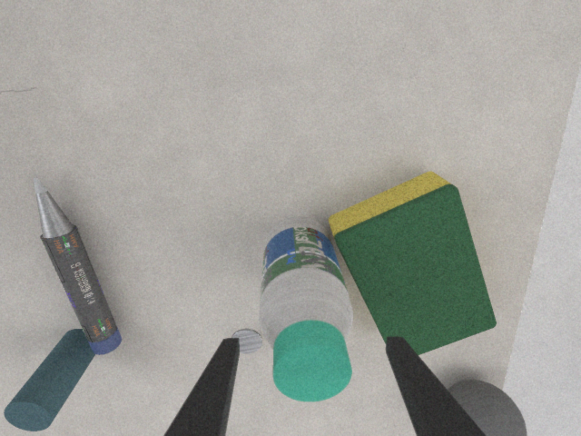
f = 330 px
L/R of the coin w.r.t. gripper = left
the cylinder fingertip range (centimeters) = 17
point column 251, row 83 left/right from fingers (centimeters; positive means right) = -3
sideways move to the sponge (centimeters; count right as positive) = 6
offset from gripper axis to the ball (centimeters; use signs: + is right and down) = 13, 11
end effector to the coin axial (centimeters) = 9
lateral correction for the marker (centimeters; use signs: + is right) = -14
